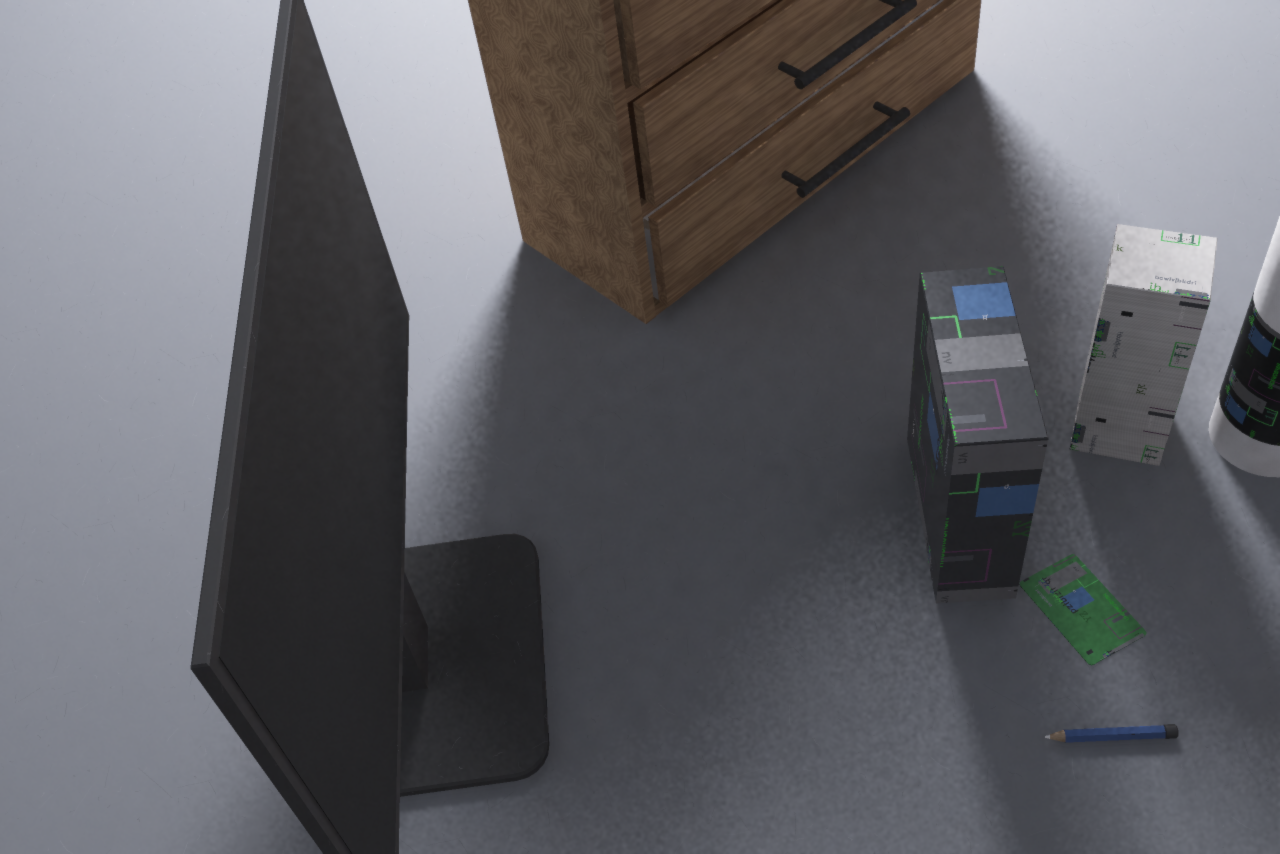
Which is further off, the point at (379, 731) or the point at (1153, 657)?
The point at (1153, 657)
From where the camera sits, does the monitor near (341, 518) lie nearer than the card near (1082, 609)?
Yes
Tell me how far into the scene the pencil near (1116, 733) sits, measured from the camera.
96.4 centimetres
What's the length of the vector from the pencil near (1116, 733) to the monitor near (341, 518)?
56.4 centimetres
depth check: the point at (642, 191) beyond the box near (973, 434)?
Yes
Tell me the distance from the viewpoint to the point at (679, 806).
97.4 centimetres
Depth check: is the point at (505, 343) in front of the point at (1027, 52) from the camera's point of view?
Yes
What's the spatial distance between the box near (973, 434) and the point at (1027, 52)?
74.0 centimetres
